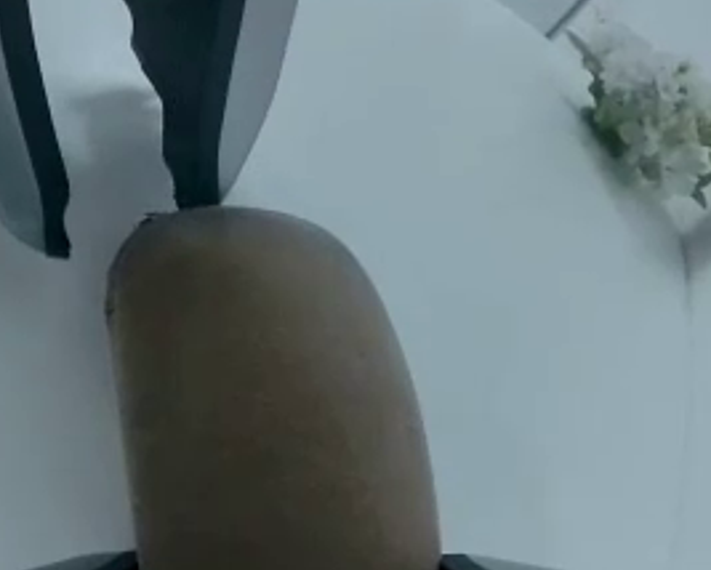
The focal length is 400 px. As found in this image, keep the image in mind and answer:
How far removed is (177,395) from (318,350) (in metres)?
0.028

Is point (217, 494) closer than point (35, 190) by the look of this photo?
Yes

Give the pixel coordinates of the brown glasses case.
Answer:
(264, 523)

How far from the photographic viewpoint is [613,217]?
0.284 meters

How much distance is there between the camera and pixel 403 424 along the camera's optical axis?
0.080m

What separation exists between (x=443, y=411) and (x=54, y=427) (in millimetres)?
144

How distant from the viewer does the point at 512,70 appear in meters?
0.307

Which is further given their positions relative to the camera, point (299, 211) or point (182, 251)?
point (299, 211)

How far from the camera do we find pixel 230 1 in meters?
0.096

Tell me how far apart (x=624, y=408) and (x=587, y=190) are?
0.504 feet

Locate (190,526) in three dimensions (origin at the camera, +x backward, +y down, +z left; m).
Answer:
(-0.058, 0.041, 0.028)

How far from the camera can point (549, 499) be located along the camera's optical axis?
6.53 inches

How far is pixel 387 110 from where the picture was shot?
8.59 inches

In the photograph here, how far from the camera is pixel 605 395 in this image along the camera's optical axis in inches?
8.17

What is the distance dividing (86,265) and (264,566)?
11.9cm

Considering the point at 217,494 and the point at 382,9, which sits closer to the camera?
the point at 217,494

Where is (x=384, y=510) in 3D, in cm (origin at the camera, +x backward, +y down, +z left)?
(-6.7, 4.1, -0.6)

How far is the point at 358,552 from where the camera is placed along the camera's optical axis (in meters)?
0.062
